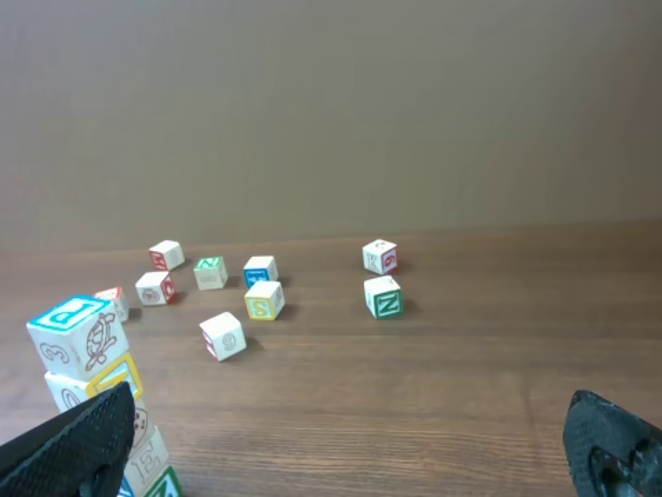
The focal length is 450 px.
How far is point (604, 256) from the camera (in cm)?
51.5
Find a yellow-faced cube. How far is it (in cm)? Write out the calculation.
Location: (264, 297)
Edges: (246, 300), (284, 300)
Size in the image = 284 - 246 = 38 px
True size ~ 4.0 cm
Depth = focal length * true size / size in the image = 450 * 4.0 / 38 = 47.4 cm
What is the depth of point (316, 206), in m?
0.64
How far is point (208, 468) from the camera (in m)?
0.31
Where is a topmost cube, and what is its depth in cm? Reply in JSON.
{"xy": [379, 250], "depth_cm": 53.2}
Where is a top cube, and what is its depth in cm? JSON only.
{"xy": [76, 333], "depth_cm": 21.1}
